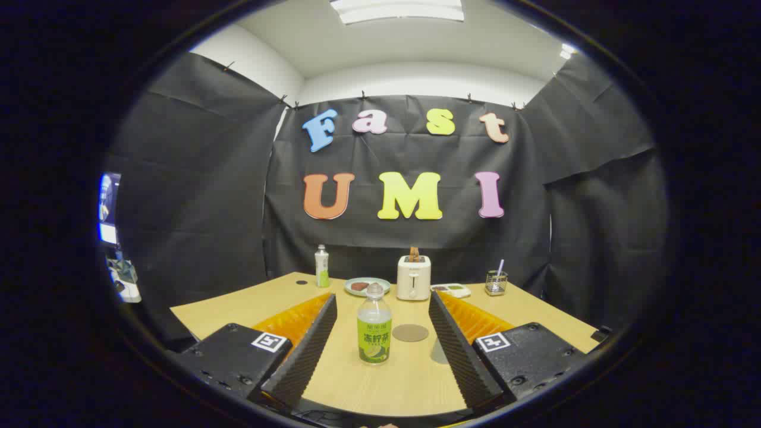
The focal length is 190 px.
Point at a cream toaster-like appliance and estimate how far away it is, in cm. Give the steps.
Location: (413, 271)
Edge pixels: (397, 277), (430, 277)
Size in the image = 430 − 397 = 33 px
True size ≈ 12.2 cm
Depth = focal length × true size / size in the image = 190 × 12.2 / 33 = 70.2 cm
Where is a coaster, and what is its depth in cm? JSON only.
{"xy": [408, 331], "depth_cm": 41.0}
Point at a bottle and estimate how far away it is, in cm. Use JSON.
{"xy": [373, 317], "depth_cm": 26.8}
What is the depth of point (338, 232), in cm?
102.0
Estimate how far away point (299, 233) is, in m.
1.03
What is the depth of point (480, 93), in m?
1.12
